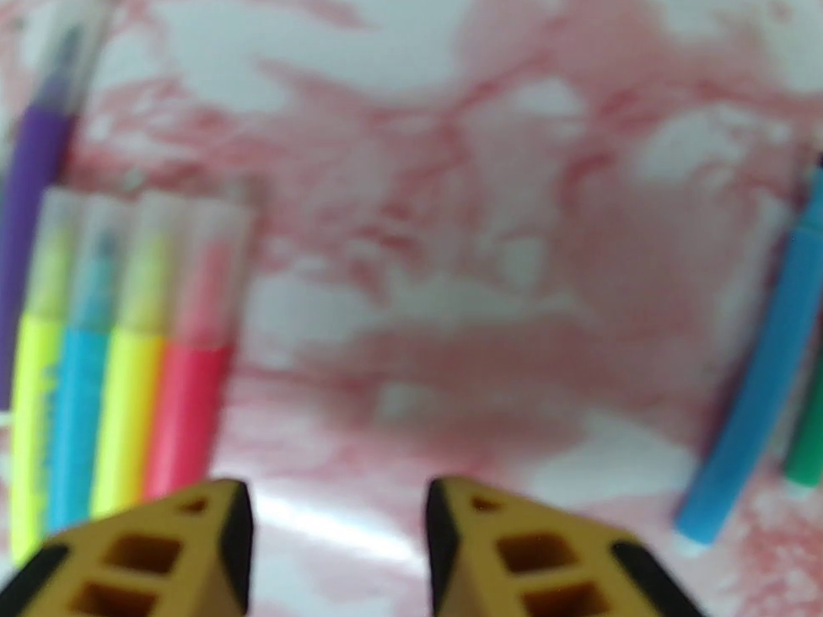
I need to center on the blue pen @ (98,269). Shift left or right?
Should be left.
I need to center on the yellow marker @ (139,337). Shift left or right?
Should be left.
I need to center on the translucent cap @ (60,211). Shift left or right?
Should be left.
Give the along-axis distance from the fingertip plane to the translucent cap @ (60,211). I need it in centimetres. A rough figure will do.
About 7 cm along the axis.
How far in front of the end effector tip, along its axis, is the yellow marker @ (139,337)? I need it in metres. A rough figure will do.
0.05 m along the approach axis.
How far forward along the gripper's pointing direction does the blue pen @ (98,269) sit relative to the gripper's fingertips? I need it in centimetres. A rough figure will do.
6 cm or so.
